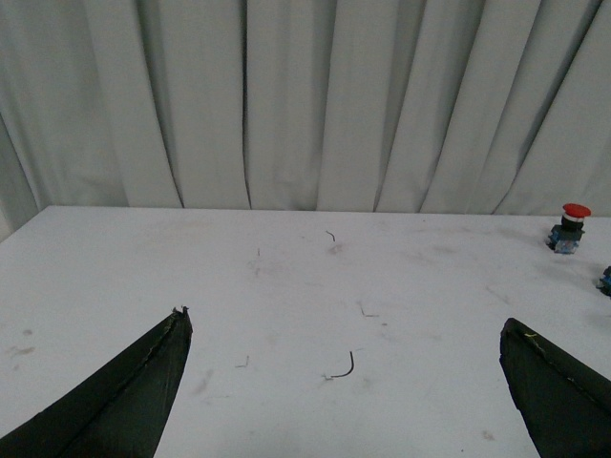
The distance between the lens and the point at (x=132, y=260) is 55.3 cm.
The distance from the point at (x=419, y=147) to the point at (x=79, y=70) is 52.9 cm.
From the lens, the point at (x=79, y=70) is about 54.9 cm away.
Given the point at (x=269, y=375) and the point at (x=419, y=147), the farther one from the lens is the point at (x=419, y=147).
Along the camera's viewing axis, the point at (x=99, y=381) is 7.1 cm out.
The point at (x=314, y=71) has a depth from the camera of 55.1 cm.
The point at (x=363, y=67) has a depth from the camera of 53.9 cm.
A straight line from the point at (x=269, y=375) to the point at (x=99, y=381) would be 33.9 cm long.
